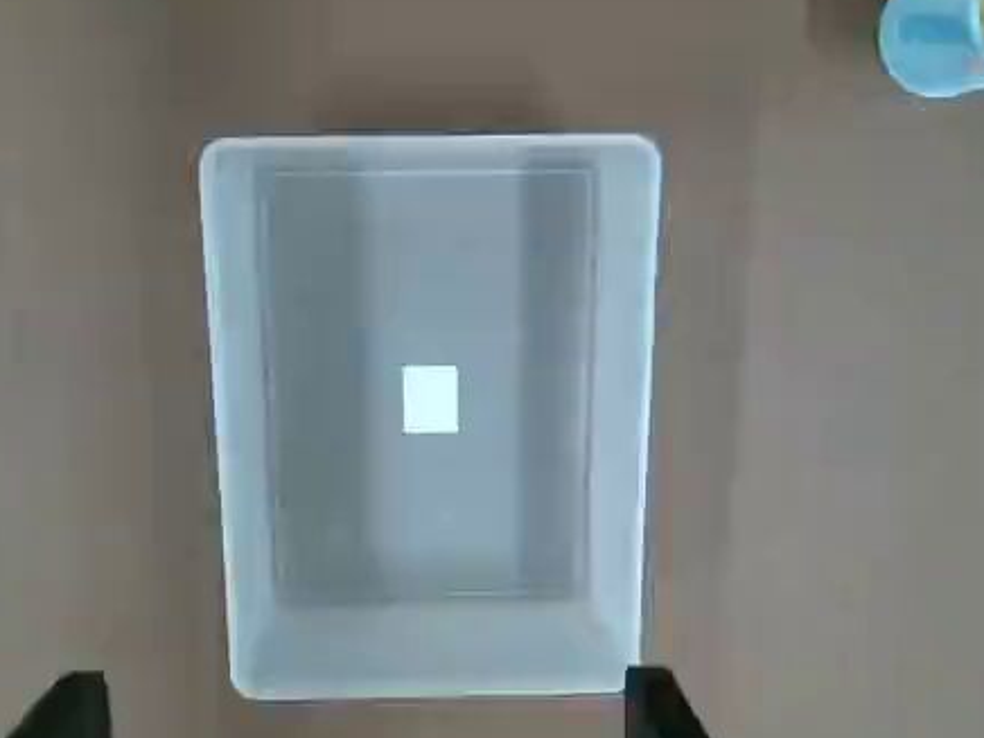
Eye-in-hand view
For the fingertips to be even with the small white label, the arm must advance 427 mm.
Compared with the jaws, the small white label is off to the right.
